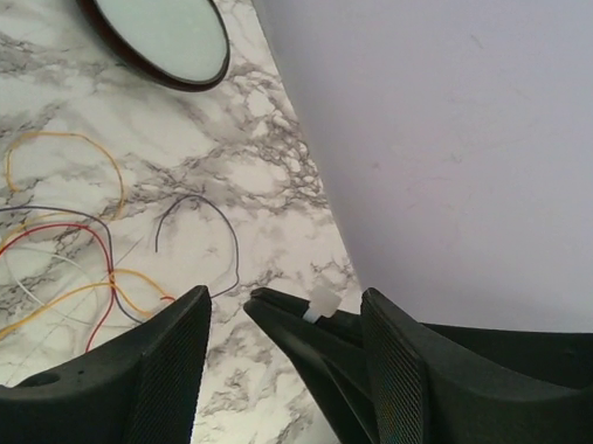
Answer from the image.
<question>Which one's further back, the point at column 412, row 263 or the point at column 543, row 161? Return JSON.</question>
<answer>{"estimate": "point at column 412, row 263"}</answer>
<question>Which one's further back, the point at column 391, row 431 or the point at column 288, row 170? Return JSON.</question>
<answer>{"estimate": "point at column 288, row 170"}</answer>
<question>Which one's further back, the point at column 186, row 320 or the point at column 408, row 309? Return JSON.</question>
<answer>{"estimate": "point at column 408, row 309"}</answer>
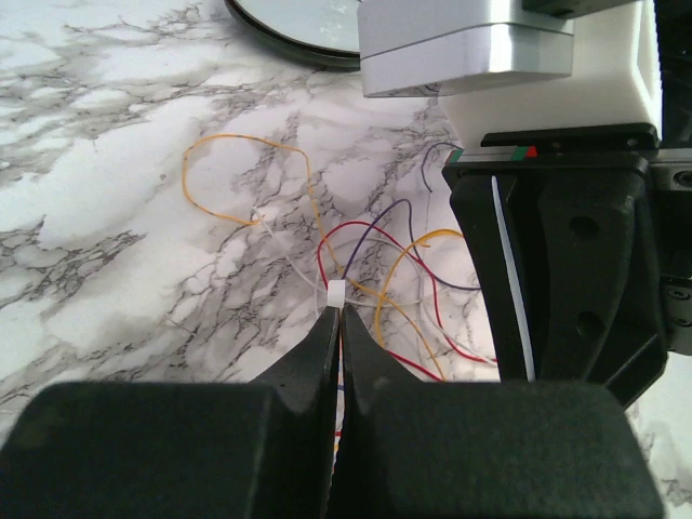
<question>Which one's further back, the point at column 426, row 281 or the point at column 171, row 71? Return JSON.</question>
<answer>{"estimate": "point at column 171, row 71"}</answer>
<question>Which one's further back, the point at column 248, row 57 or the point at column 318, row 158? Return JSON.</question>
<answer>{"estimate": "point at column 248, row 57"}</answer>
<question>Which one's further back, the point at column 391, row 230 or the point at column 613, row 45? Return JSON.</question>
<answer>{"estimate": "point at column 391, row 230"}</answer>
